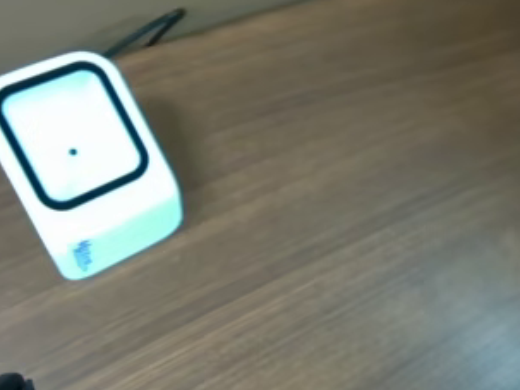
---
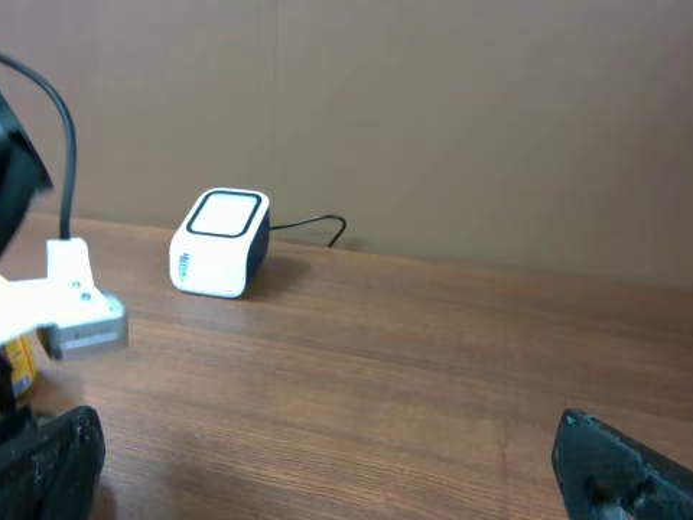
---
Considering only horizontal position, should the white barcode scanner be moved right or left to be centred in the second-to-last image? Right
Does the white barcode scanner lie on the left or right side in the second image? Left
